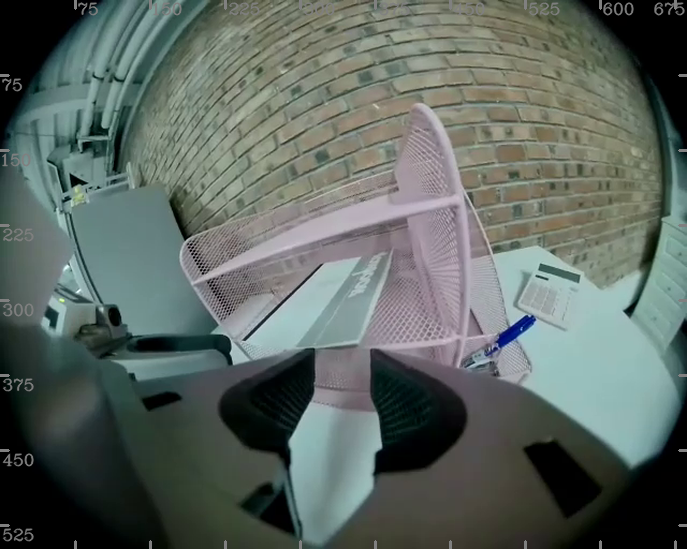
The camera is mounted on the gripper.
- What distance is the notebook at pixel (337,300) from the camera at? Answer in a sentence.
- The notebook at pixel (337,300) has a depth from the camera of 14.6 cm.
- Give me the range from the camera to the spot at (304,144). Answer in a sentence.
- The depth of the spot at (304,144) is 39.2 cm.
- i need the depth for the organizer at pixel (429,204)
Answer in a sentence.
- From the viewpoint of this photo, the organizer at pixel (429,204) is 5.6 cm away.
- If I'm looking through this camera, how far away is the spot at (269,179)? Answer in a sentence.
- Looking through the camera, the spot at (269,179) is about 46.3 cm away.
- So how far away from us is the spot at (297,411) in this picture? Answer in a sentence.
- The spot at (297,411) is at a depth of 7.6 cm.
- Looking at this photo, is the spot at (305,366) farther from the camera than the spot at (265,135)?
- no
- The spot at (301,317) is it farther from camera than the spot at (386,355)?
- yes
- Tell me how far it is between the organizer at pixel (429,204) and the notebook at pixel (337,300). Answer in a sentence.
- The Euclidean distance from the organizer at pixel (429,204) to the notebook at pixel (337,300) measures 11.1 cm.
